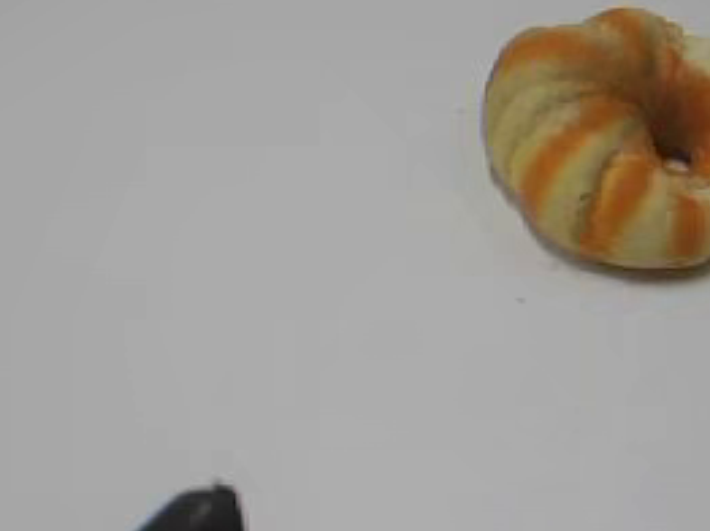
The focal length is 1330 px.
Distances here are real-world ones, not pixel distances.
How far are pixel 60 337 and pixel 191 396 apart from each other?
54mm

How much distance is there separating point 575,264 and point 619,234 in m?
0.04

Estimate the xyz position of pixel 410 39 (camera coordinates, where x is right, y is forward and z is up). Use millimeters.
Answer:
(22, 538, 92)

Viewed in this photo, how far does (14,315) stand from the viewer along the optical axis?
0.46 meters

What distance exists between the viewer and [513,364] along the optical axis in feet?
1.40

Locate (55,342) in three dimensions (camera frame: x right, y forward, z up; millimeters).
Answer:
(-97, 452, -25)

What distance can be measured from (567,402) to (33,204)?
0.21 meters

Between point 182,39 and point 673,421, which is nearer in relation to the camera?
point 673,421

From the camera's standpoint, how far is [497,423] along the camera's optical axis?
40.9 cm

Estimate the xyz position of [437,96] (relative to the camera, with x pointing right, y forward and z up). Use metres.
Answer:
(0.032, 0.515, 0.066)

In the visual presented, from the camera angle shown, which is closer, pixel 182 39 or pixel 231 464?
pixel 231 464

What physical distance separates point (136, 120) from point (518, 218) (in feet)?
0.51

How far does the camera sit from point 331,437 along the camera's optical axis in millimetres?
412

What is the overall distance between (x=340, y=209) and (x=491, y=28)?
0.11m

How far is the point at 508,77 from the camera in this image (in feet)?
1.42

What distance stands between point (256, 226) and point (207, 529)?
37.4 cm

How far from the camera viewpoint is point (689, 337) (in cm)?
42.1

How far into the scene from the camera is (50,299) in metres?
0.47

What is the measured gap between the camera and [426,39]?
21.14 inches

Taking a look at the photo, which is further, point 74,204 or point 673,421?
point 74,204

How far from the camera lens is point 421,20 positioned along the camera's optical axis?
0.55 m
